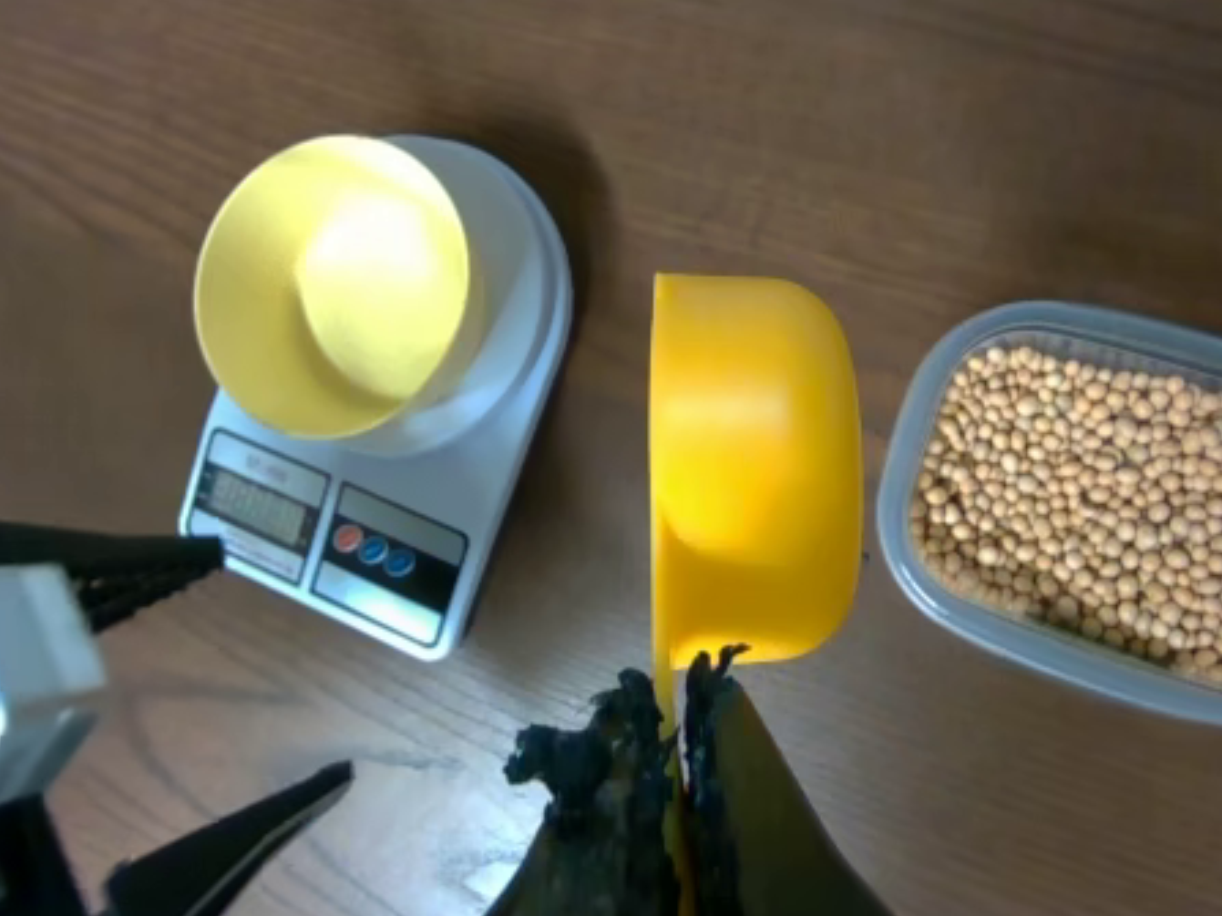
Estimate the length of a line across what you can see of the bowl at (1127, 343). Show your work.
Real size ≈ 12.3 cm
Opposite edges: (1096, 692), (1214, 337)
Size in pixels = sqrt((1214 - 1096)^2 + (692 - 337)^2) = 374 px
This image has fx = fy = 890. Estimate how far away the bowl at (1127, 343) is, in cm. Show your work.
Distance = focal length * real size / size in pixels = 890 * 12.3 / 374 = 29.3 cm
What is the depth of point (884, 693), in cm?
36.6
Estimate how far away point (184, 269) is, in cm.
45.4
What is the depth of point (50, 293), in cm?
47.0
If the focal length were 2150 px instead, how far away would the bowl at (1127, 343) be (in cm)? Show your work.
Distance = focal length * real size / size in pixels = 2150 * 12.3 / 374 = 70.7 cm
